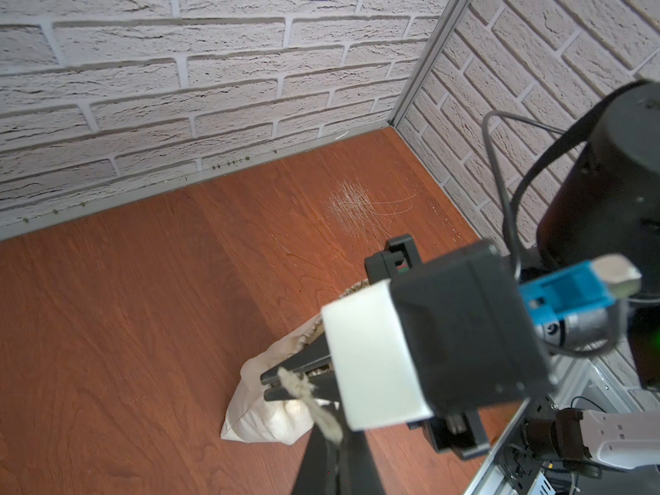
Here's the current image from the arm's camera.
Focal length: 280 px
sensor-to-surface at [34, 39] distance ... 12.4 inches.
depth of the surface at [69, 376] ... 15.0 inches.
the surface at [649, 433] vs the surface at [347, 386] nearer ... The surface at [347, 386].
closest between the surface at [605, 224] and the surface at [529, 45] ... The surface at [605, 224].
the surface at [63, 366] camera range ... 15.1 inches.
straight-line distance the surface at [347, 386] to the surface at [649, 433] ... 20.1 inches.
